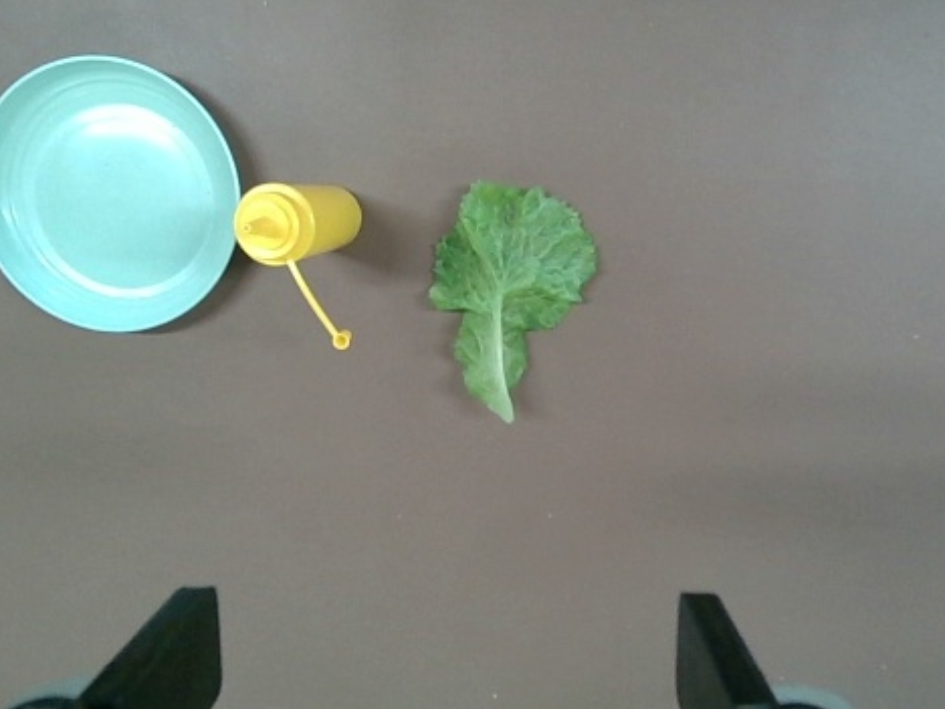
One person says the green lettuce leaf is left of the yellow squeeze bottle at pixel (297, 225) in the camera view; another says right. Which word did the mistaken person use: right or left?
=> Left
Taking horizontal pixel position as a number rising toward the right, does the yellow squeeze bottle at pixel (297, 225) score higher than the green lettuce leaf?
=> No
